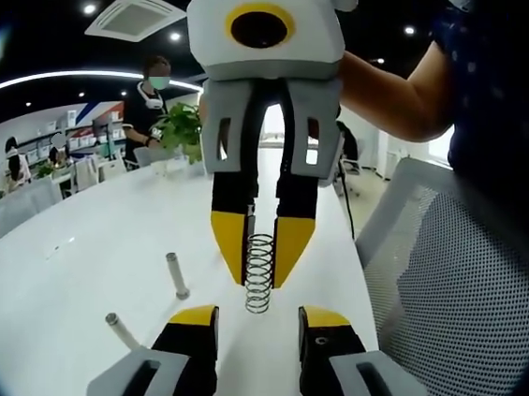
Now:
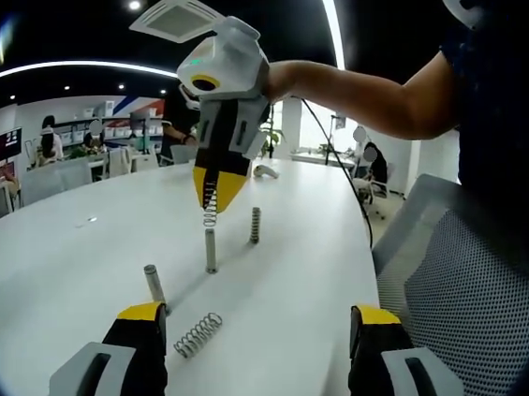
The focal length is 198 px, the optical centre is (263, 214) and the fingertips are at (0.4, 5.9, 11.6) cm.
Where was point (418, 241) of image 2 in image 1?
[405, 229]
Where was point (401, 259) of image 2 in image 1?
[388, 250]
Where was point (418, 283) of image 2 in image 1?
[410, 278]
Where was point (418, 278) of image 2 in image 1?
[409, 272]
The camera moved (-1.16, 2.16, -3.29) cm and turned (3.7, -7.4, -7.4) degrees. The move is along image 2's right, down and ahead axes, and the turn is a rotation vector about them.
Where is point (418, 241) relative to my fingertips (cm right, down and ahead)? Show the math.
Match in image 1: (405, 229)
Lens distortion: too large to triangulate
Depth by eye: about 21.8 cm
Right of the camera: about 22.5 cm
Down from the camera: about 3.8 cm
From the fingertips = (right, down, depth) - fingertips = (22.5, 3.8, 21.8) - (0.4, 5.9, 11.6) = (22.1, -2.1, 10.2) cm
Between the fingers? no
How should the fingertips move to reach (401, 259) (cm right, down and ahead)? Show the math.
Match in image 1: (388, 250)
Lens distortion: significant, but it mostly cancels in the depth
Corrected for the turn = (388, 250) rotated by (-3.7, 7.4, 7.4) degrees = (422, 287)
Shift in y = 287 - 259 = 28 px
Pixels from centre = 287 - 214 = 73 px
Depth = (focal length * move down - pixels from centre * move ahead) / shift = (198 * 2.16 - 73 * (-3.29)) / 28 = (427.68 - (-240.17)) / 28 = 667.85 / 28 = 23.9 cm
Right of the camera: about 20.7 cm
Down from the camera: about 6.8 cm
From the fingertips = (right, down, depth) - fingertips = (20.7, 6.8, 23.9) - (0.4, 5.9, 11.6) = (20.3, 0.9, 12.3) cm
Between the fingers? no
